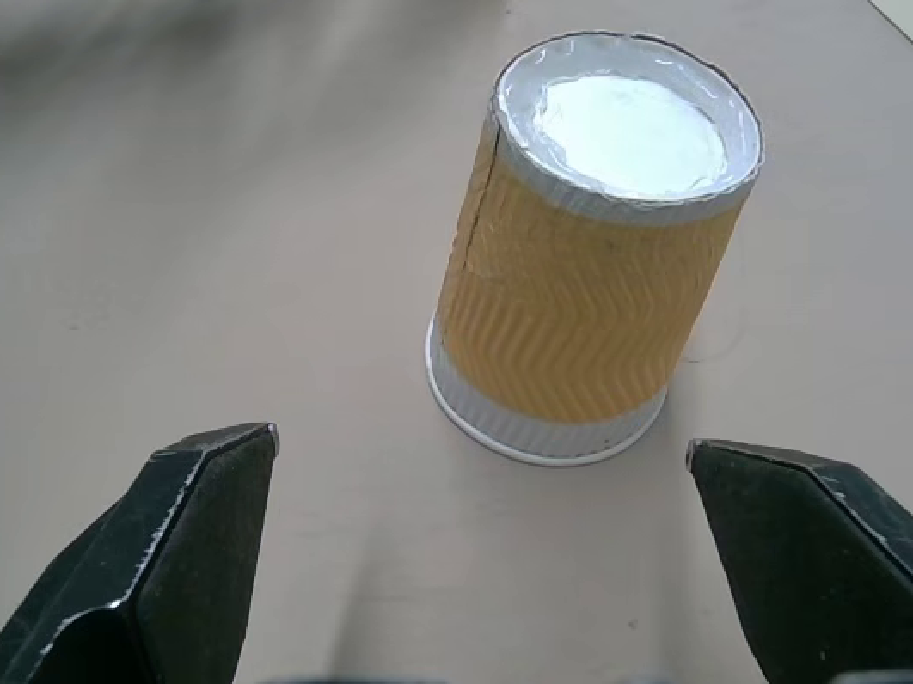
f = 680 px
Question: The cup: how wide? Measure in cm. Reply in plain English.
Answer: Somewhere near 5.6 centimeters.

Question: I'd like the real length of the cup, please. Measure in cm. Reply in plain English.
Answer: 10.0 centimeters.

